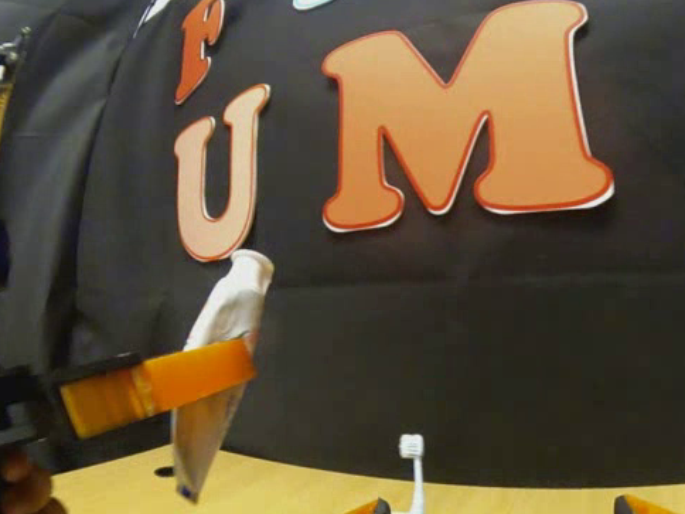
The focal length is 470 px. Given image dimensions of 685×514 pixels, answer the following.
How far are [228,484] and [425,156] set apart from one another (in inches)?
23.10

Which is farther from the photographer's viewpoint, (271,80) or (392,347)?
(271,80)

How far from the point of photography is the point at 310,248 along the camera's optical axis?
2.026 ft

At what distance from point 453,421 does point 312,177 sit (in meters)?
0.405

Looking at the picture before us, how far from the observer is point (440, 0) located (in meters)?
0.511

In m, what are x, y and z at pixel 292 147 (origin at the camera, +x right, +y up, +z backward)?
(-0.080, 0.175, -0.635)

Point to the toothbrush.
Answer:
(415, 487)

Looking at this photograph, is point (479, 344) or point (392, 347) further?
point (392, 347)

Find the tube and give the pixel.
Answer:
(237,299)

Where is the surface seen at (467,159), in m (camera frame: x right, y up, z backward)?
(0.133, 0.125, -0.481)

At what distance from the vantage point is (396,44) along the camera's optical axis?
0.539m

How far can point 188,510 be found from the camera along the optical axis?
49.8 cm

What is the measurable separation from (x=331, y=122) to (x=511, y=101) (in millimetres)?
243

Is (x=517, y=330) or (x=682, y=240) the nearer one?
(x=682, y=240)

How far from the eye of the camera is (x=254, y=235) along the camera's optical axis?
2.239ft

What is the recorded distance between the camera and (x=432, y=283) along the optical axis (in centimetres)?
51.8

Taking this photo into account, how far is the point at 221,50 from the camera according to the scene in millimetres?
762

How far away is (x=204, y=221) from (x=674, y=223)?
69.2cm

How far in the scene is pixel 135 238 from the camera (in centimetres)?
91.5
